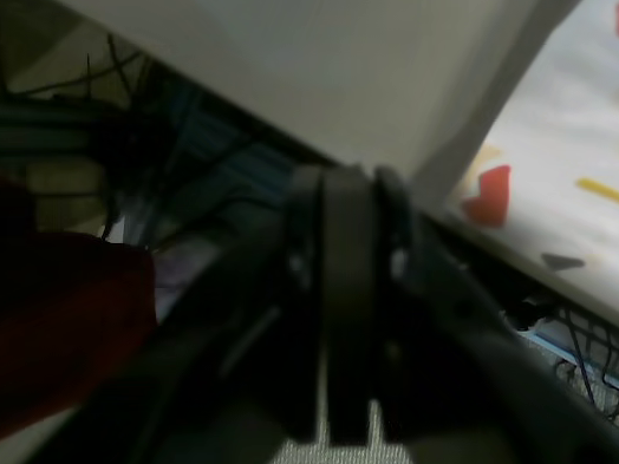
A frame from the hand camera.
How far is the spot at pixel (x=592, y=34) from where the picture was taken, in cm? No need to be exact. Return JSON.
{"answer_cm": 14}
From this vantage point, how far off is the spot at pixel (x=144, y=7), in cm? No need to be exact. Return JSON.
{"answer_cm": 16}
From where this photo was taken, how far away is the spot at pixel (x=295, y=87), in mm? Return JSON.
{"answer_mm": 158}
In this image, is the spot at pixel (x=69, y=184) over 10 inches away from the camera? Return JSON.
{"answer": true}
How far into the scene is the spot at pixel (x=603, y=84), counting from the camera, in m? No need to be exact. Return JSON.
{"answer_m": 0.14}
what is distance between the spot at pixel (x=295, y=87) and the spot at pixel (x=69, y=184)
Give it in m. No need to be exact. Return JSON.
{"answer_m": 0.64}
